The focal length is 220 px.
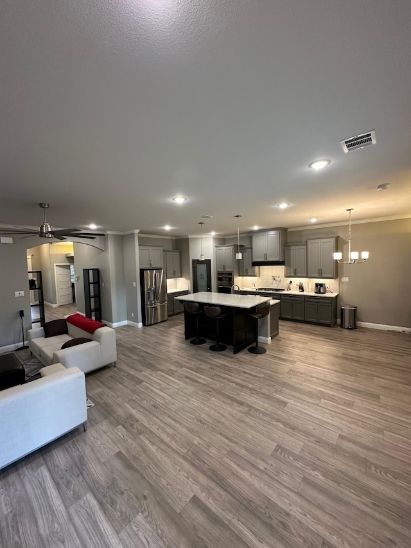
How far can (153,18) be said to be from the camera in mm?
916

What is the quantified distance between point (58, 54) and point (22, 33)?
132 mm

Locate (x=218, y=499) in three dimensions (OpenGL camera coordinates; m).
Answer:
(0.11, -1.82, -1.80)

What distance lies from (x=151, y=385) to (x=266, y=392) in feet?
5.74

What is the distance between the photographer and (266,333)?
204 inches

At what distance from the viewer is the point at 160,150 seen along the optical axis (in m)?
1.97

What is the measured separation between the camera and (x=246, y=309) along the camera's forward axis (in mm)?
4883

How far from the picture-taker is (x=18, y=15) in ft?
2.83

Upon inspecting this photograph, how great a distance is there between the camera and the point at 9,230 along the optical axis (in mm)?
3045

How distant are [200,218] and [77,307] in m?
6.13

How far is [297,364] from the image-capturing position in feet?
13.3

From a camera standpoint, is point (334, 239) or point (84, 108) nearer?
point (84, 108)

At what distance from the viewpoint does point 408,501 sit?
5.76ft

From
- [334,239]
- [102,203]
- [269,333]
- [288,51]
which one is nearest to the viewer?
[288,51]

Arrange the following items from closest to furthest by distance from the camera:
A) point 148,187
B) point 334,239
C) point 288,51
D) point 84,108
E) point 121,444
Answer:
point 288,51 → point 84,108 → point 121,444 → point 148,187 → point 334,239

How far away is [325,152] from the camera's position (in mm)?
2102

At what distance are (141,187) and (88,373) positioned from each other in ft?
10.8

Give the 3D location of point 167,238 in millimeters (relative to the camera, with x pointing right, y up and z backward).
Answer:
(-1442, 1333, -8391)

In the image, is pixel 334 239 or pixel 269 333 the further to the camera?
pixel 334 239

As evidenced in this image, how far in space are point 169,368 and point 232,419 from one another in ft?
5.46

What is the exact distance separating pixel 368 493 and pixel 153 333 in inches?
202

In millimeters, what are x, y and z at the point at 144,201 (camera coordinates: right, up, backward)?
(-969, 1147, -3514)

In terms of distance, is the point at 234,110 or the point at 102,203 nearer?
the point at 234,110
